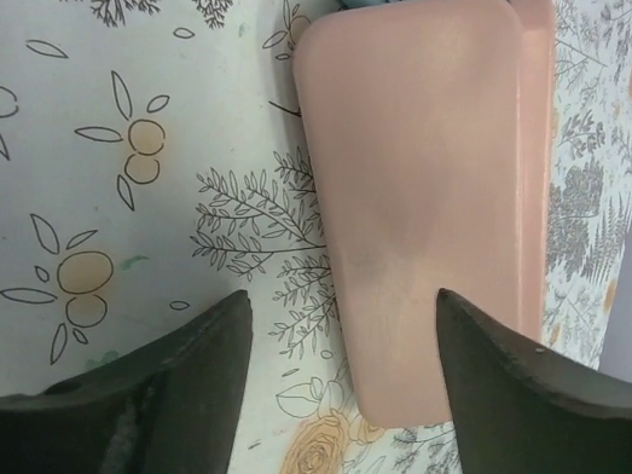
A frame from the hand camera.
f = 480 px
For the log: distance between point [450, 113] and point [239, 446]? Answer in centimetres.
About 13.2 cm
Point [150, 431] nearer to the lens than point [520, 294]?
Yes
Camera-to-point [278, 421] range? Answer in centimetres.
About 17.7 cm
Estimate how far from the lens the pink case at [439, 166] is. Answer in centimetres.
About 14.7 cm
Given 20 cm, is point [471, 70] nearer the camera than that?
Yes
